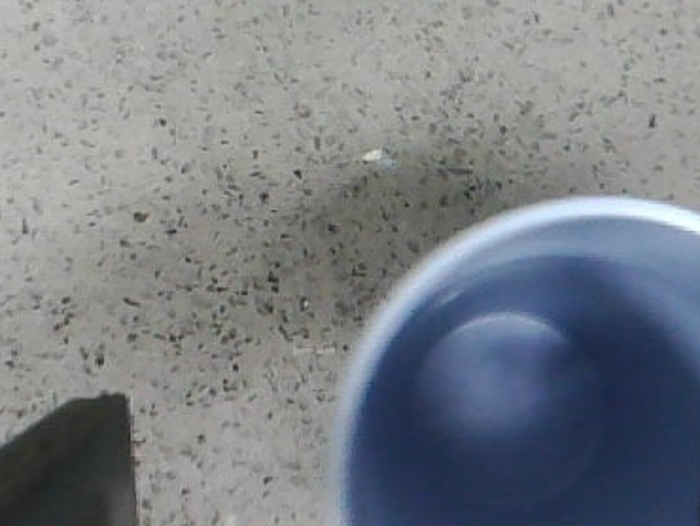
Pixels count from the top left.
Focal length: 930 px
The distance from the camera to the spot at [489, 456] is 23.1 centimetres.
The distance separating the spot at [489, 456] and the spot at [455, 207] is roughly 6.4 centimetres.
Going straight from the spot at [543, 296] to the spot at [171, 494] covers 10.4 centimetres.
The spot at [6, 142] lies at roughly 24.2 centimetres from the camera.
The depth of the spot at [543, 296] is 22.0 centimetres.
